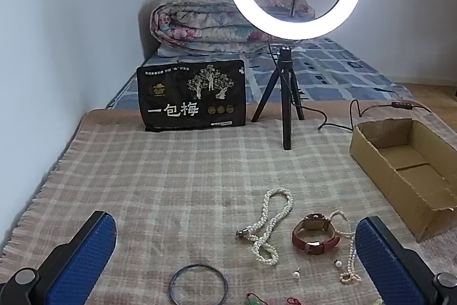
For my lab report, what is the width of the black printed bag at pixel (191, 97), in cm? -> about 14.6 centimeters
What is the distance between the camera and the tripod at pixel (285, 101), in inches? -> about 23.0 inches
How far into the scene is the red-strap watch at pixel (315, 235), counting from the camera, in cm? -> about 37.8 centimeters
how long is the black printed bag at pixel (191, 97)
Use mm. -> about 237 millimeters
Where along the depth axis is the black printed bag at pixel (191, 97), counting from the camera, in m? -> about 0.627 meters
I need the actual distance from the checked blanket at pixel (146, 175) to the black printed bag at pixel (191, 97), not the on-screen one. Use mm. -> about 208 millimeters
